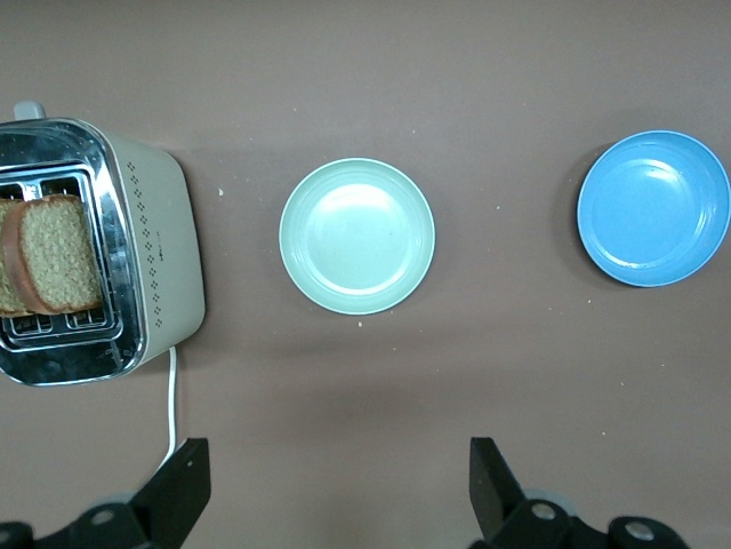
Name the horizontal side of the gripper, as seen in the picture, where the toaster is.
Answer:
left
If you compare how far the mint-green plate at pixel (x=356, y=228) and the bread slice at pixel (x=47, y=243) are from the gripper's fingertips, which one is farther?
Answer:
mint-green plate
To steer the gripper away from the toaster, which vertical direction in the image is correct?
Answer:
down
